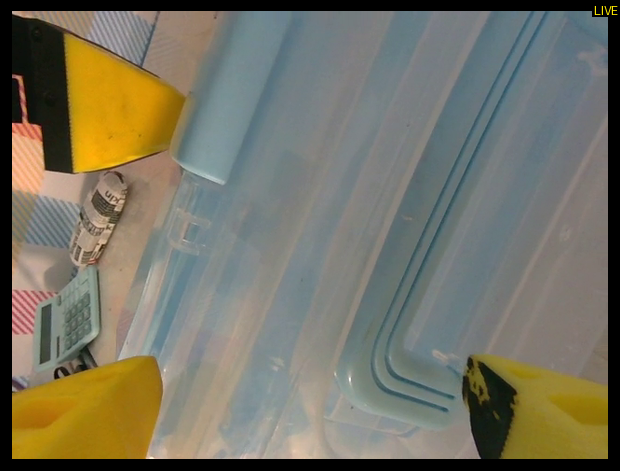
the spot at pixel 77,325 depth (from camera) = 53.5 cm
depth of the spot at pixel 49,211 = 63.3 cm
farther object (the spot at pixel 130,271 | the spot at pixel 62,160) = the spot at pixel 130,271
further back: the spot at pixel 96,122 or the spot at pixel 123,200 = the spot at pixel 123,200
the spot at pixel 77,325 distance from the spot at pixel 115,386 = 55.8 cm
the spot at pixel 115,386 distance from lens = 7.4 cm
